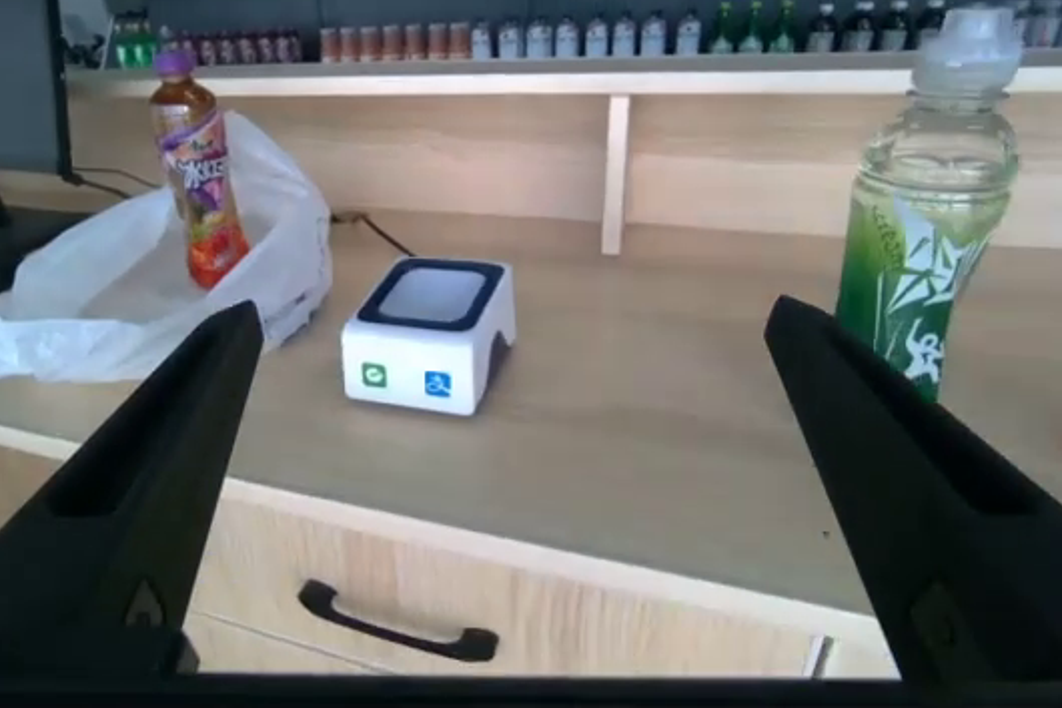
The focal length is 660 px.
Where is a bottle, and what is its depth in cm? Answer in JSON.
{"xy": [185, 115], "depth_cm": 56.6}
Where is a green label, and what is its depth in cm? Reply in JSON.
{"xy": [916, 237], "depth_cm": 31.6}
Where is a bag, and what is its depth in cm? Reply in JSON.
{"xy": [105, 303], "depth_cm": 59.4}
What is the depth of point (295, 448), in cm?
41.8
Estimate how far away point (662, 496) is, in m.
0.36
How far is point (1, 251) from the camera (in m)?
0.76
